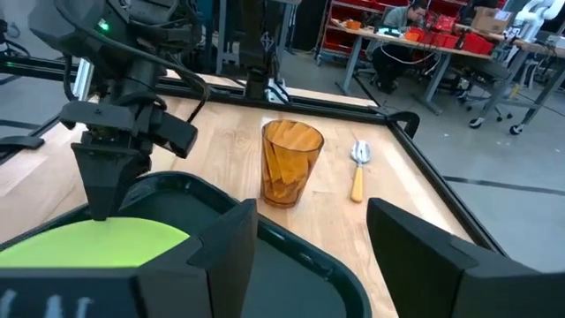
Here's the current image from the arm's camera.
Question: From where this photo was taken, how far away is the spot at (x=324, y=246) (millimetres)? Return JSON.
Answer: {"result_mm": 377}

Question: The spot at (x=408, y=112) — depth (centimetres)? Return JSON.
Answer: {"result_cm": 73.6}

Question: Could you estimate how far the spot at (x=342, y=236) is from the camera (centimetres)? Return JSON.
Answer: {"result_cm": 39.7}

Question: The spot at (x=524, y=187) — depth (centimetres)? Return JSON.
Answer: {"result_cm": 221.8}

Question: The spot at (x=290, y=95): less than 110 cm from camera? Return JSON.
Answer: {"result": true}

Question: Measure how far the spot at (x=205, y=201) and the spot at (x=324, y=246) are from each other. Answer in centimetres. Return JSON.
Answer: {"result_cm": 17.6}

